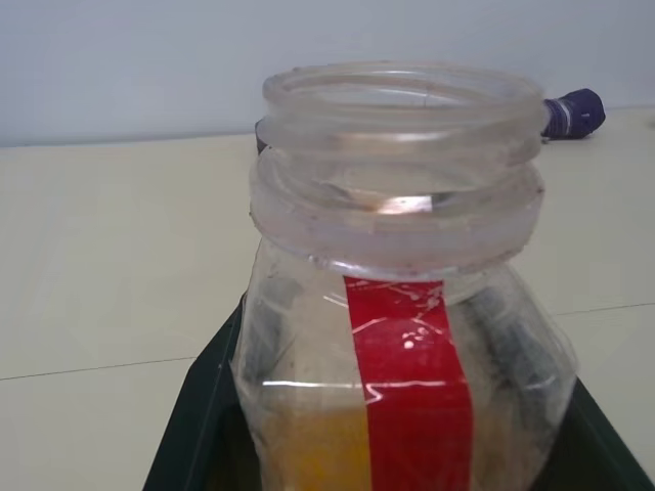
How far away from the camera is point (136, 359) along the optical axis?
224 mm

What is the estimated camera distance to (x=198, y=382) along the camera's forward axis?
6.8 cm

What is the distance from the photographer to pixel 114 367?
0.722 feet

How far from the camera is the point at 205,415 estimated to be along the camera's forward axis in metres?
0.060

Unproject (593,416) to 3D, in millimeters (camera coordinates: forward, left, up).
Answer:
(66, -44, -28)

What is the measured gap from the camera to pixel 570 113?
0.469 meters

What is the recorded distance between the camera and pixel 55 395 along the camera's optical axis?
0.206m

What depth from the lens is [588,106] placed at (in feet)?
1.554

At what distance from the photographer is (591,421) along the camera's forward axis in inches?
2.57

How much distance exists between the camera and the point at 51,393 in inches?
8.18

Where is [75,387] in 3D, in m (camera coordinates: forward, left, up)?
(0.210, 0.132, -0.074)
